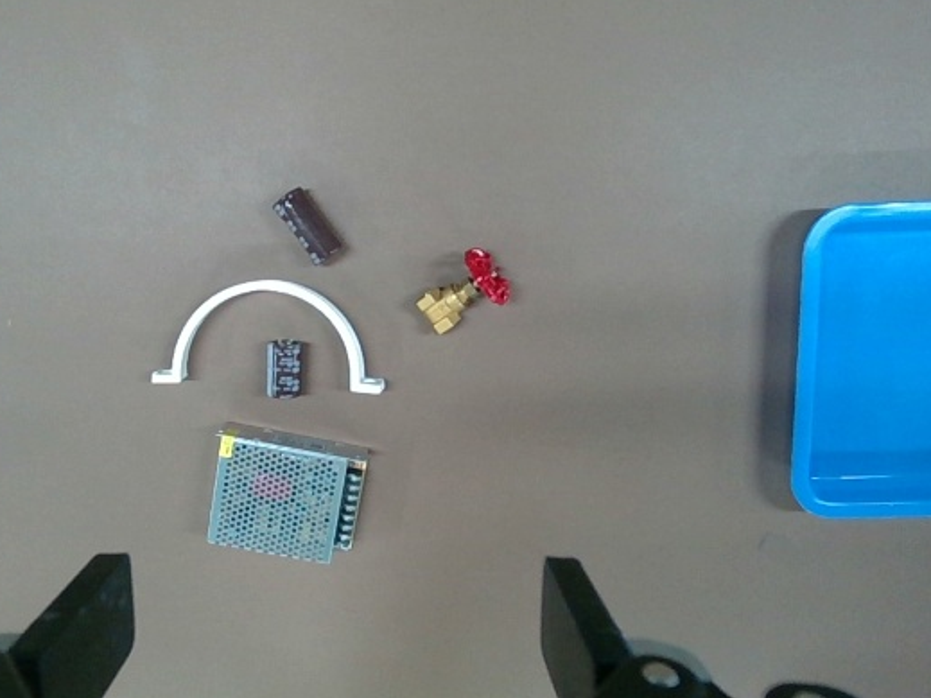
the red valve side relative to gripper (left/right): right
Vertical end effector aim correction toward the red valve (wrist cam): up
